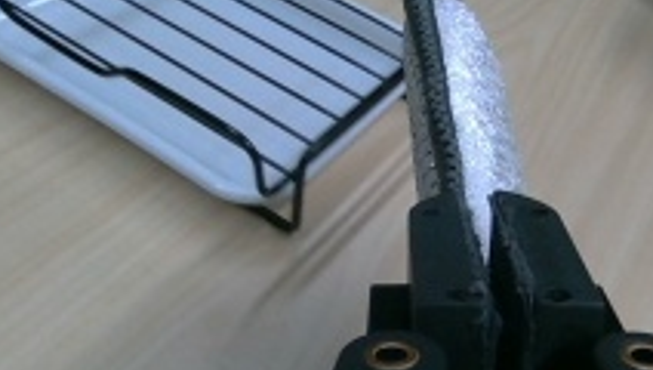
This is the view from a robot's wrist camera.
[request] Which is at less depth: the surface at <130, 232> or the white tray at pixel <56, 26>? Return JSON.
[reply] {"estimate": "surface at <130, 232>"}
